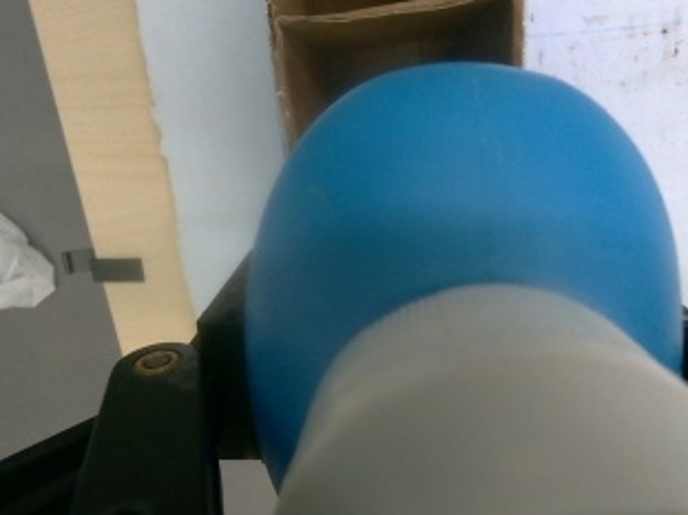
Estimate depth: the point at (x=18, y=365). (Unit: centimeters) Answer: 126.5 centimeters
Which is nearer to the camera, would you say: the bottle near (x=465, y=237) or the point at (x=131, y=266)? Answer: the bottle near (x=465, y=237)
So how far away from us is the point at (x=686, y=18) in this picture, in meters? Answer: 0.315 meters
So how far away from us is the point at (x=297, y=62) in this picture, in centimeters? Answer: 22.5 centimeters
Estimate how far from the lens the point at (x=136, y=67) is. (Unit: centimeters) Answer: 37.4 centimeters
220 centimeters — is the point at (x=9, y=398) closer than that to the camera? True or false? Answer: true
